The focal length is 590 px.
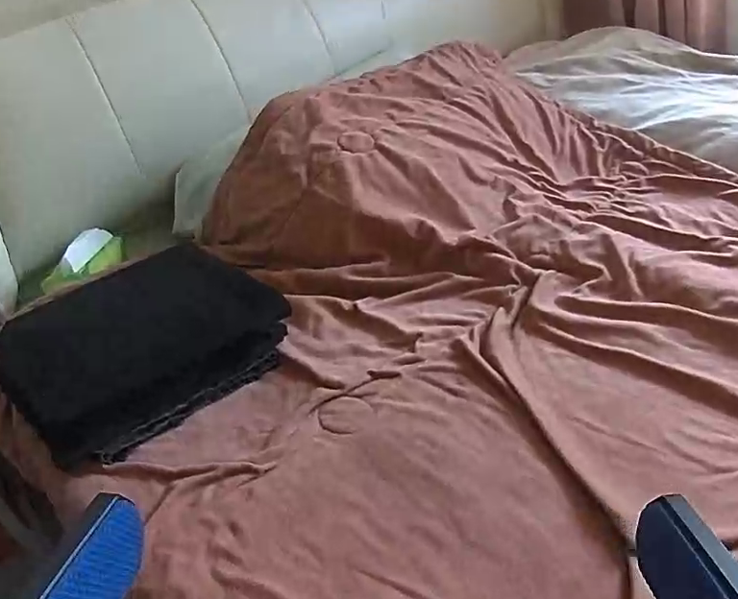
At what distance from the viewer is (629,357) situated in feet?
2.037

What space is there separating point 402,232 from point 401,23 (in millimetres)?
766

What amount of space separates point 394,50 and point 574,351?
3.009 ft

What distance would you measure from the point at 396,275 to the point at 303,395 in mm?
225

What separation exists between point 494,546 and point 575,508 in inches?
3.30

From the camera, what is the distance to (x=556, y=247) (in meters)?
0.787

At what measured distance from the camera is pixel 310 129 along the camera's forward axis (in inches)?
33.73

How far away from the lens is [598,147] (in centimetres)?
101.3

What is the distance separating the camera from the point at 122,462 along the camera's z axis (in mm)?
537

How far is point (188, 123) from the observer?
98.2cm

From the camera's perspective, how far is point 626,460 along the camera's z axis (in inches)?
20.48

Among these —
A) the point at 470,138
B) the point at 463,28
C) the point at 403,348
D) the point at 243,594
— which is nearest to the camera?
the point at 243,594

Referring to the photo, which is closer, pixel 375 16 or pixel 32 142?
pixel 32 142

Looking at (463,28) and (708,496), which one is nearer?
(708,496)

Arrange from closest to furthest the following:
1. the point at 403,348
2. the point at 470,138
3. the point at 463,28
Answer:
the point at 403,348
the point at 470,138
the point at 463,28

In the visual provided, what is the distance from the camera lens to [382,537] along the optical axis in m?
0.470

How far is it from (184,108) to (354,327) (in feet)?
1.766

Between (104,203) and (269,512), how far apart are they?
64.8cm

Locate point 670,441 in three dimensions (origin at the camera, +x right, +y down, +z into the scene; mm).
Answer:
(299, 138, 531)

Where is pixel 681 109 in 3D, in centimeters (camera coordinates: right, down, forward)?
(63.9, -39.9, 107.4)

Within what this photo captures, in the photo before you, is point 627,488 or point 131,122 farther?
point 131,122

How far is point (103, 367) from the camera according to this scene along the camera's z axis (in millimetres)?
561

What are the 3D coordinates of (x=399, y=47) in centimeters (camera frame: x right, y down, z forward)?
(6.7, -58.2, 129.7)
